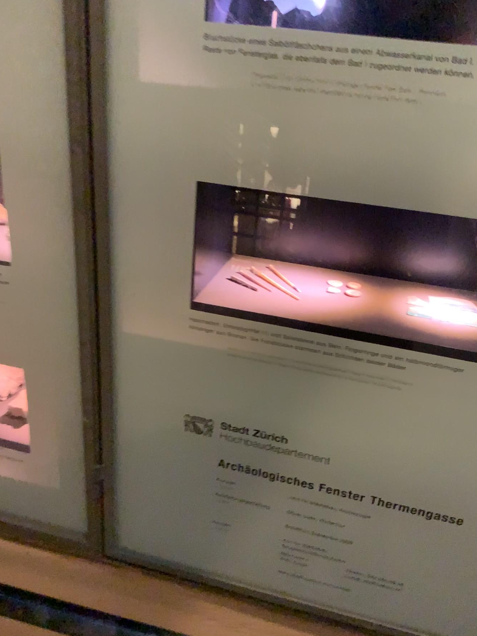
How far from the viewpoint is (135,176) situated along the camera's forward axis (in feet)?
2.05

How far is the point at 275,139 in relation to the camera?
1.88 feet

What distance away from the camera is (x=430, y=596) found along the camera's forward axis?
769 mm

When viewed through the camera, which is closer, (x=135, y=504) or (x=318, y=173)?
(x=318, y=173)

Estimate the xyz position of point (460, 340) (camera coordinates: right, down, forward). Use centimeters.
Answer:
(26, 3, 67)

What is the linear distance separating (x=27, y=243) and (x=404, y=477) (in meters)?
0.55

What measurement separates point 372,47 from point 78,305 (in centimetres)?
44

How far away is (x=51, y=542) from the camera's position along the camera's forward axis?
92 cm

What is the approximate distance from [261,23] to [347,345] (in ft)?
1.42

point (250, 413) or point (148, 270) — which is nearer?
point (148, 270)

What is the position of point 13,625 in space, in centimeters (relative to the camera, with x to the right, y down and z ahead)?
(-41, 56, 105)

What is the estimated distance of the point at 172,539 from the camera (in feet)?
2.78

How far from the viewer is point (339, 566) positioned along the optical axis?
792 millimetres

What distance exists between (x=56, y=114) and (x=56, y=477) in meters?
0.53

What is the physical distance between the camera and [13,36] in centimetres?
61

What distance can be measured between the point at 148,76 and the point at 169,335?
295mm

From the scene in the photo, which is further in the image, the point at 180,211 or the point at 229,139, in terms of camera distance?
the point at 180,211

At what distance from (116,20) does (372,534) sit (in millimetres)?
675

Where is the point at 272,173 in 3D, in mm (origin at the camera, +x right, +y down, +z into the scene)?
(35, -149, 589)

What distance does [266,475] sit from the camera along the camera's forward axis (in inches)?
29.7

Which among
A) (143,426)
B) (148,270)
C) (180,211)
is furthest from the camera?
(143,426)

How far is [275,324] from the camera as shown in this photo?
0.68 meters

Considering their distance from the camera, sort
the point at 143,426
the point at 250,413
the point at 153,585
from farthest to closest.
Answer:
1. the point at 153,585
2. the point at 143,426
3. the point at 250,413
